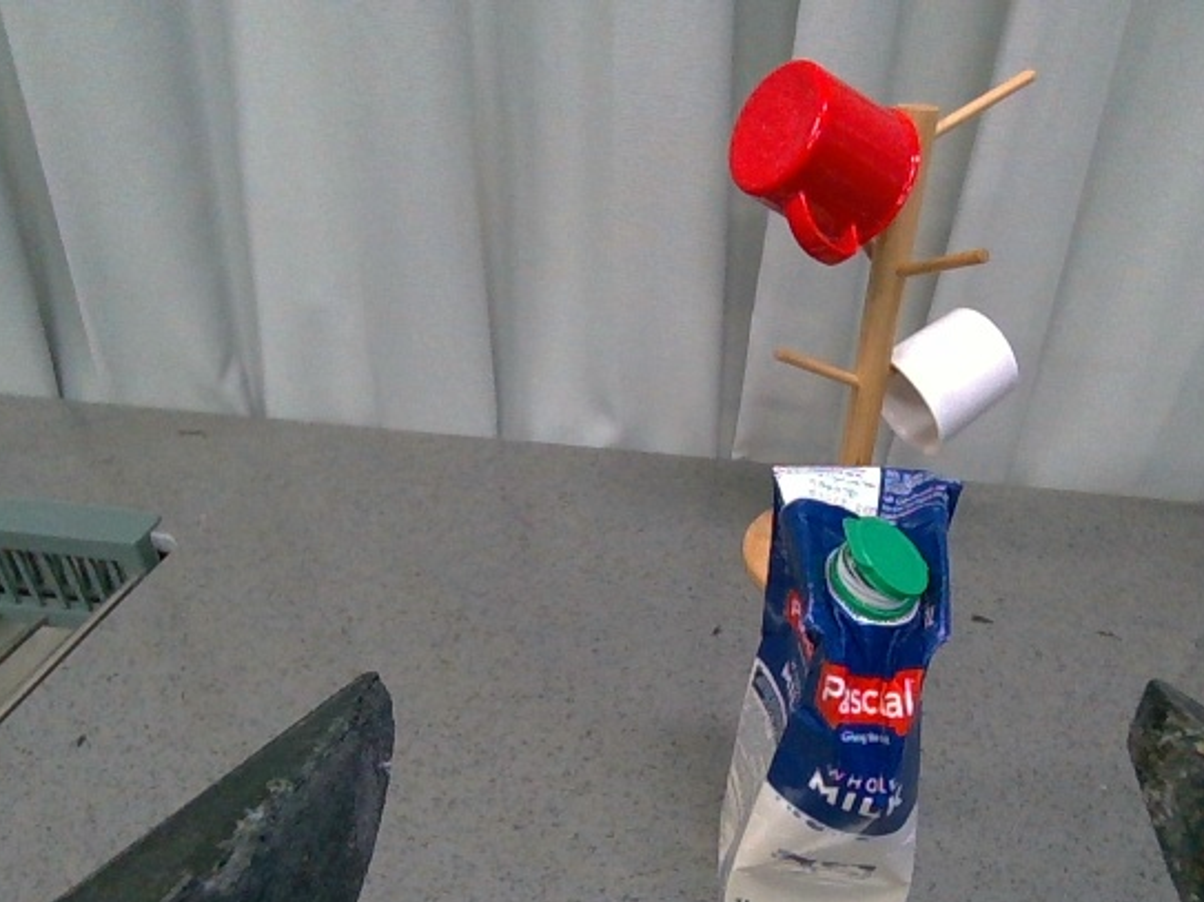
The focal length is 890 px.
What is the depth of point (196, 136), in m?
0.645
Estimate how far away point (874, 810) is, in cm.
28.7
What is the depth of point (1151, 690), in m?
0.097
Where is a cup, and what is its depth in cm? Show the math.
Pixel: (830, 156)
Opposite edges: (741, 112), (898, 210)
Apparent span = sqrt((898 - 741)**2 + (210 - 112)**2) = 185 px
True span ~ 9.1 cm
Depth = focal length * true span / apparent span = 890 * 9.1 / 185 = 43.8 cm
